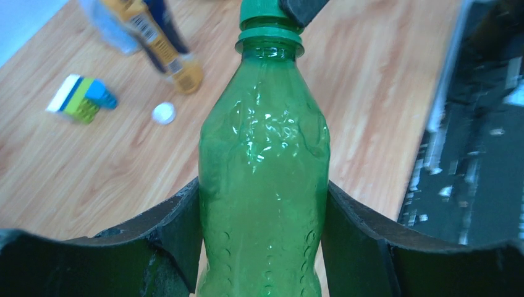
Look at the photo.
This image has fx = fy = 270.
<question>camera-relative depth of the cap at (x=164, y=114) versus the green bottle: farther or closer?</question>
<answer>farther</answer>
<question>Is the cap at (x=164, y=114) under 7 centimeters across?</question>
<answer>yes</answer>
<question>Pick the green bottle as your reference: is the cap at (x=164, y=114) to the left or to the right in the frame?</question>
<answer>left</answer>
